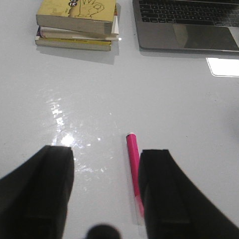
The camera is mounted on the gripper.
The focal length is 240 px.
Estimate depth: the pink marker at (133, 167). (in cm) 35.3cm.
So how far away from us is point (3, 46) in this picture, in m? 0.474m.
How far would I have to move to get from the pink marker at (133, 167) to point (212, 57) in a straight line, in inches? 12.7in.
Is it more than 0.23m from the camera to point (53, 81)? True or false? True.
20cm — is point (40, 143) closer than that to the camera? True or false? False.
